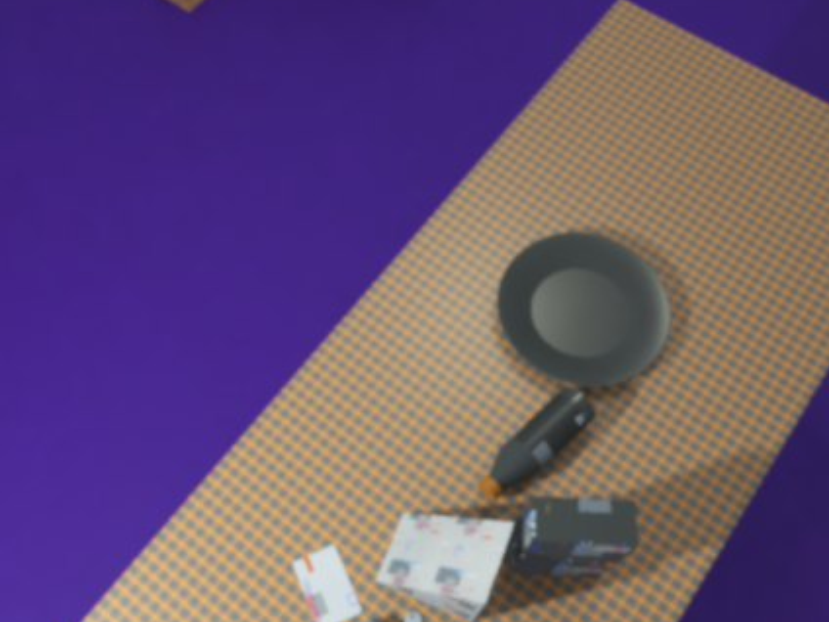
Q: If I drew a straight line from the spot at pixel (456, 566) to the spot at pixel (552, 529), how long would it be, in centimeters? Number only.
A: 13
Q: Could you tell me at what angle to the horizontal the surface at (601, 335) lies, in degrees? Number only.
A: 0
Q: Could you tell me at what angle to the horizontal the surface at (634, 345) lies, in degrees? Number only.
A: 20
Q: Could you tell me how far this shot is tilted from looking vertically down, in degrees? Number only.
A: 27
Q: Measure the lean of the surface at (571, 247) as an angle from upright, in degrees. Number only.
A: 68
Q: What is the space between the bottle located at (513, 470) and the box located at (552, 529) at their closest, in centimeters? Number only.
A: 4
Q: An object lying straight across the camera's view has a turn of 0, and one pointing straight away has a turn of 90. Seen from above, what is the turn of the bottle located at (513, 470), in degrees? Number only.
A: 44
